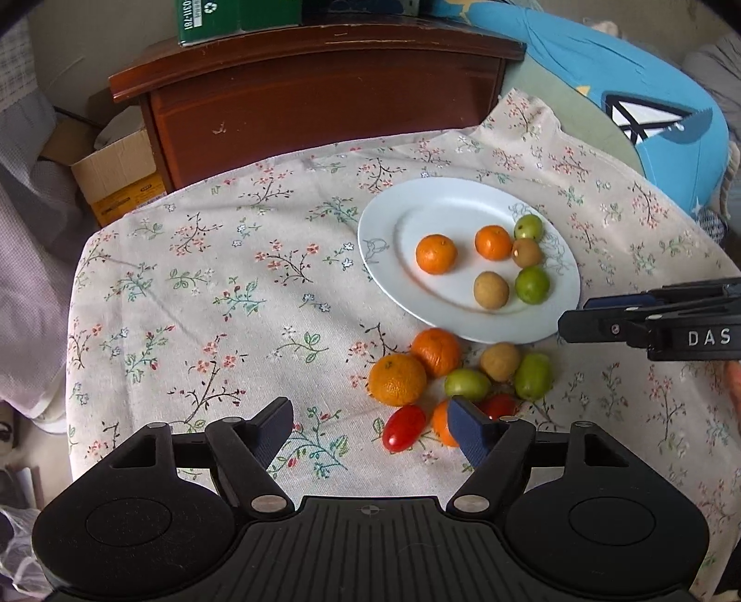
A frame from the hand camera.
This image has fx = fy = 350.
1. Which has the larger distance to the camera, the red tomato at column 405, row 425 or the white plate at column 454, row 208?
white plate
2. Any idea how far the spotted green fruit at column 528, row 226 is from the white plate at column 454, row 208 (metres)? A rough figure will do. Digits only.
0.08
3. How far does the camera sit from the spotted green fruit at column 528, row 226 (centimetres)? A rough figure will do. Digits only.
28
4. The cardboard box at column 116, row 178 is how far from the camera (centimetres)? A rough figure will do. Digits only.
35
